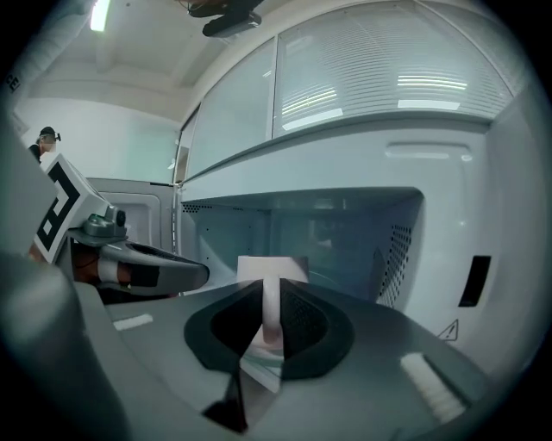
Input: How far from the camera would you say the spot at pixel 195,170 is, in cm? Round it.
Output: 107 centimeters
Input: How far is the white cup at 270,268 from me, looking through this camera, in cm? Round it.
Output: 11 centimeters
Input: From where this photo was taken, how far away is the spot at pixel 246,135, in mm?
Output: 641 millimeters
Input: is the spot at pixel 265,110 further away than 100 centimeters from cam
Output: no
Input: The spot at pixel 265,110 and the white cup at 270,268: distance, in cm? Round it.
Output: 75 centimeters
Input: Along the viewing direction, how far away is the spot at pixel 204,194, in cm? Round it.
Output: 17 centimeters
